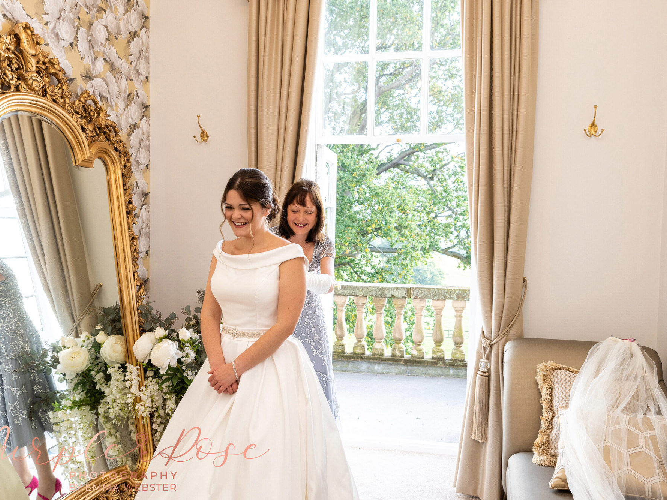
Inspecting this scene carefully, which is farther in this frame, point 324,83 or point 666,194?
point 324,83

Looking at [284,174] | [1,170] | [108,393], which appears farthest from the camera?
[284,174]

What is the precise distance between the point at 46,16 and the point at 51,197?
85 cm

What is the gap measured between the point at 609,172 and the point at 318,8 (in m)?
1.81

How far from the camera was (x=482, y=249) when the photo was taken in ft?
8.21

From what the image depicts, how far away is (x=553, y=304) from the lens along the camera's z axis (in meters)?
2.54

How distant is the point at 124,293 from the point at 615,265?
254cm

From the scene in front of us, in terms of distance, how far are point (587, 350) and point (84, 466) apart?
2333mm

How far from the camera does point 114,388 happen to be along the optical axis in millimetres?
2206

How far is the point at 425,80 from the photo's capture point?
9.10 feet

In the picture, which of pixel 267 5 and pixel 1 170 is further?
pixel 267 5

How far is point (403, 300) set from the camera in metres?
4.44

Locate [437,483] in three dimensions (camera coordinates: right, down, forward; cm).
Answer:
(58, 131, 266)

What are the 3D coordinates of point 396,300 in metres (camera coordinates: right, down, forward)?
(0.59, 0.47, 4.40)

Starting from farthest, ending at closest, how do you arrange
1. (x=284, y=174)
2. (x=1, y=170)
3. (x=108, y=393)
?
1. (x=284, y=174)
2. (x=108, y=393)
3. (x=1, y=170)

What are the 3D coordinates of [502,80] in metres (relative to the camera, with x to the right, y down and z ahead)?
(0.88, -0.87, 2.43)

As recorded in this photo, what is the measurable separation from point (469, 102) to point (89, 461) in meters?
2.53

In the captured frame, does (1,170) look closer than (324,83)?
Yes

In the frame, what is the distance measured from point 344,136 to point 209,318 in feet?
4.94

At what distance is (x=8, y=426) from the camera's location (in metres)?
1.77

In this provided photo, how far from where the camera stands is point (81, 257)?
2185 mm

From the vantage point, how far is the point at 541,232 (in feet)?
8.32

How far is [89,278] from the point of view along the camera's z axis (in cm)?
223
